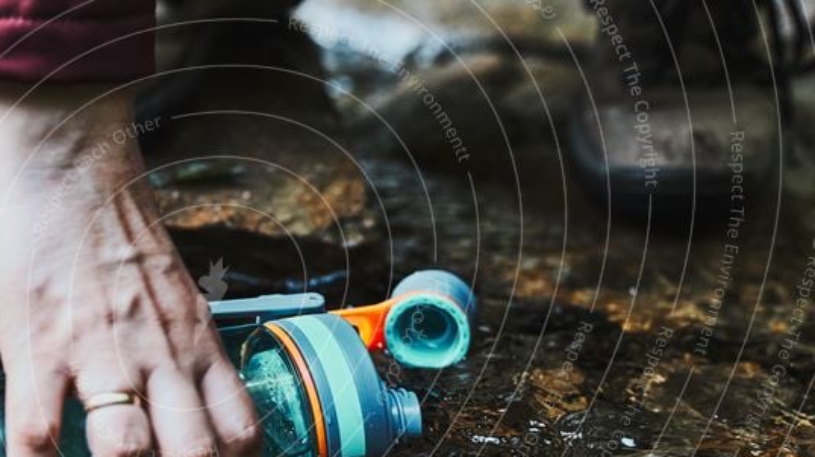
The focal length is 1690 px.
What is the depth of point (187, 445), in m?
0.624
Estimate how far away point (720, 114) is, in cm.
94.9
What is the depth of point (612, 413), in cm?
72.2
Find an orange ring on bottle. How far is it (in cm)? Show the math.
Position in the image: (306, 386)
Opposite edges: (273, 323), (329, 456)
Span in pixels = sqrt((329 - 273)**2 + (456 - 323)**2) = 144 px
Real span ~ 5.5 cm
Depth = focal length * real span / span in pixels = 1690 * 5.5 / 144 = 64.5 cm
